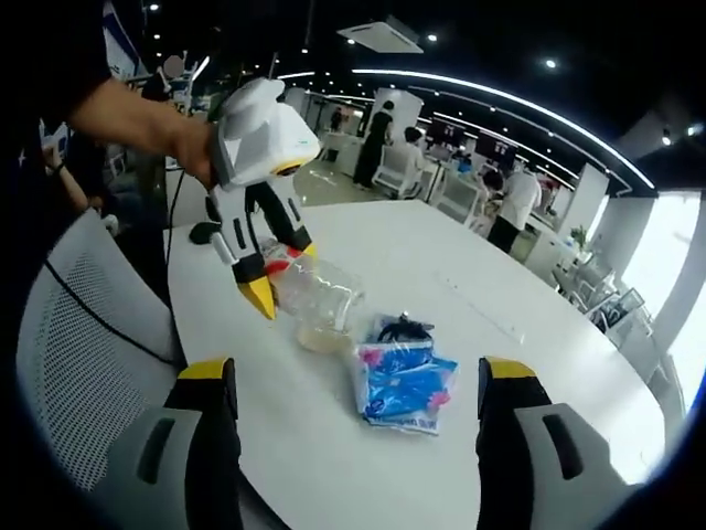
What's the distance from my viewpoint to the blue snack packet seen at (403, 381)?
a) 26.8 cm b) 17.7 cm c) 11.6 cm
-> a
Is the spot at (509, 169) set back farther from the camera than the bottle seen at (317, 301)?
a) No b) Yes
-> b
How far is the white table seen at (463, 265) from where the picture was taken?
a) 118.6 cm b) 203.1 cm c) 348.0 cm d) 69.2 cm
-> d
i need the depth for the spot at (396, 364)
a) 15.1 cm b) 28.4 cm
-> b
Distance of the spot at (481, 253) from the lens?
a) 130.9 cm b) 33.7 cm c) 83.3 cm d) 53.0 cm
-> c
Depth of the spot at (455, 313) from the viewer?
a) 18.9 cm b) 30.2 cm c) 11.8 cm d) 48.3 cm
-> d
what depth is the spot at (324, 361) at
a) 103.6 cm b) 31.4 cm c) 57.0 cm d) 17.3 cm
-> b
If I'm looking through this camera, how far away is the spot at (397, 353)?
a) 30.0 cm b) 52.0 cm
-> a
